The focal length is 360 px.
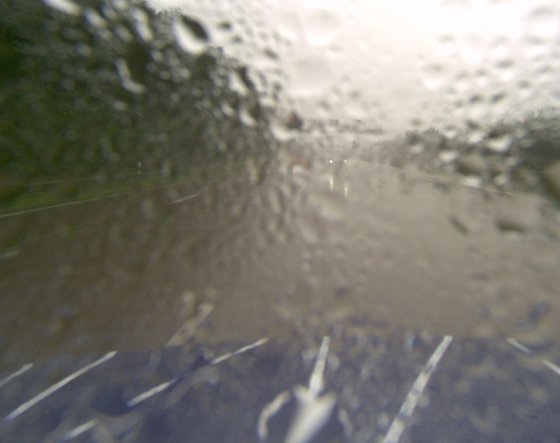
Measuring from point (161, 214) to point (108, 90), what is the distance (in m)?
30.9

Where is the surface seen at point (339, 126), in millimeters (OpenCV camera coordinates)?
(11233, -17339, 63017)

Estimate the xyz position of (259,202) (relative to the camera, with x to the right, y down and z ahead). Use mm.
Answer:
(-618, -688, 12776)

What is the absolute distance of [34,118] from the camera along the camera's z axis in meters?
21.7

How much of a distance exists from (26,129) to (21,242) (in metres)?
16.2

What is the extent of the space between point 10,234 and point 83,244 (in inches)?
101

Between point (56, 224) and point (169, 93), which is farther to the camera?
point (169, 93)

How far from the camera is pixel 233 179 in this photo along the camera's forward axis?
2508cm

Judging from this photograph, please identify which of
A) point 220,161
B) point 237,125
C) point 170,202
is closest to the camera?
point 170,202

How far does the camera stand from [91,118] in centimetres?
2907

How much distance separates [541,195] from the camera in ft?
37.3

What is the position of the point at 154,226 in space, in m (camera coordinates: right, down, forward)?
(-3.03, 0.04, 9.56)

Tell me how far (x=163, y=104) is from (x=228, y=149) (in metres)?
9.22

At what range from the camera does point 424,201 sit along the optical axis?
12118 millimetres

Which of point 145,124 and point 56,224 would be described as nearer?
point 56,224

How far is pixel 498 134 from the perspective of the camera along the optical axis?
5892 centimetres

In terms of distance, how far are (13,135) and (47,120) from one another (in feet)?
7.54

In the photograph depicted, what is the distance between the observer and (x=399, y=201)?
12.2 meters

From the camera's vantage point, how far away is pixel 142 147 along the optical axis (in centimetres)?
2902

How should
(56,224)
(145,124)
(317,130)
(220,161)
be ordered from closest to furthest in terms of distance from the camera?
1. (56,224)
2. (145,124)
3. (220,161)
4. (317,130)

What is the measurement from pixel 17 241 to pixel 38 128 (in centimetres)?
1721

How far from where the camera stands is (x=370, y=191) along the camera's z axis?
326 centimetres

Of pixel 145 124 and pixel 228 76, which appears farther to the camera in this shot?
pixel 228 76
